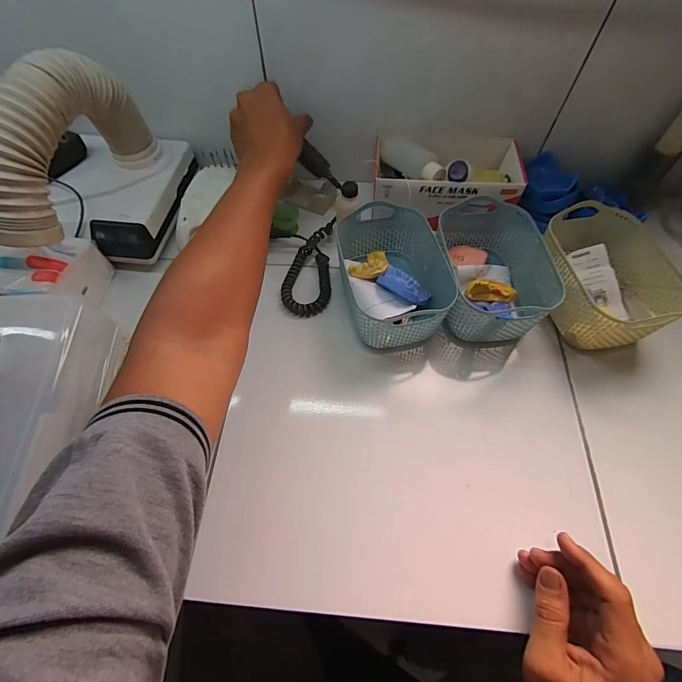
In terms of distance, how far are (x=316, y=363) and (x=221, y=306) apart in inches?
8.11

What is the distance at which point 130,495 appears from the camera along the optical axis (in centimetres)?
18.6

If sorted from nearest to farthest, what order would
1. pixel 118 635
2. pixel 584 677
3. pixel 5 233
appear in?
pixel 118 635 → pixel 584 677 → pixel 5 233

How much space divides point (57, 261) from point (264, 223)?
277 mm

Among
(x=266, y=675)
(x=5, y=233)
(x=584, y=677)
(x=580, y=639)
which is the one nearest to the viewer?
(x=584, y=677)

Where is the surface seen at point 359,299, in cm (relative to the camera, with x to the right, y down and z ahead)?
(2.3, -5.3, 46.3)

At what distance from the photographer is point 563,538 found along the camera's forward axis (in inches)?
12.00

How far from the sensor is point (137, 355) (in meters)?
0.26

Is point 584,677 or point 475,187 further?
point 475,187

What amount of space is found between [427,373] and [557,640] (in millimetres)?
305

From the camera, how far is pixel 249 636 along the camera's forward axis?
52.3 centimetres

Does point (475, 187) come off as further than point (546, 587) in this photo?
Yes

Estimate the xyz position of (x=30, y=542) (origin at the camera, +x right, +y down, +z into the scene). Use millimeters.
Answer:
(-142, 92, 165)

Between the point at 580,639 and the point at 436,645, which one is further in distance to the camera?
the point at 436,645

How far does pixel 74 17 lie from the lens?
528 millimetres

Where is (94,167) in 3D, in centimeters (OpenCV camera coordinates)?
(-37.9, -26.6, 55.6)

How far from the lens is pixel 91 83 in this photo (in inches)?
15.87

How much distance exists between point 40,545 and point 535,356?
0.50m

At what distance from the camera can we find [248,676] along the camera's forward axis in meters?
0.50

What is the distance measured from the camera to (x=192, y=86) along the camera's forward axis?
0.64 m

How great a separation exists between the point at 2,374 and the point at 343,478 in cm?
36.1

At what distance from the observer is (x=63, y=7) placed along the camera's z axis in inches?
20.41

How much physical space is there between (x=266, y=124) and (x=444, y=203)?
25.4 cm
